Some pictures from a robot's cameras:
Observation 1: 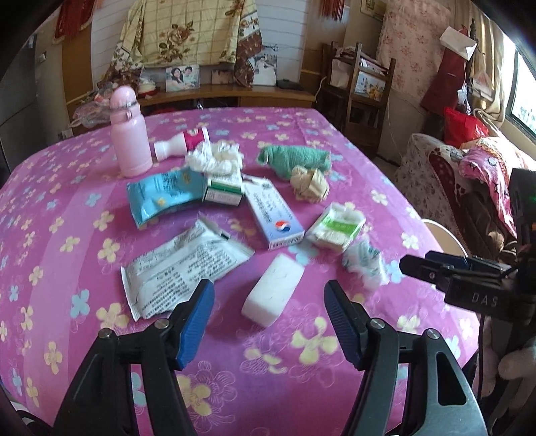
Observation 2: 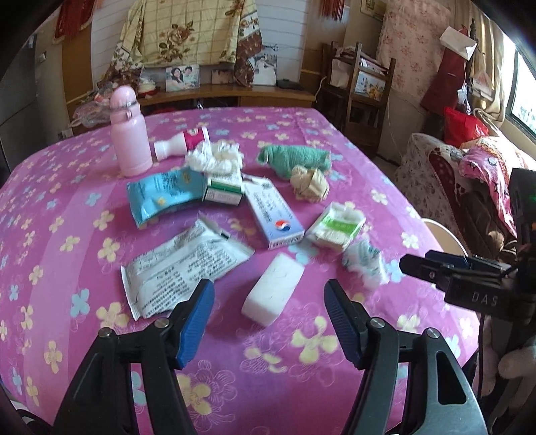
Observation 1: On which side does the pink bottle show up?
left
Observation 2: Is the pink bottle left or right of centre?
left
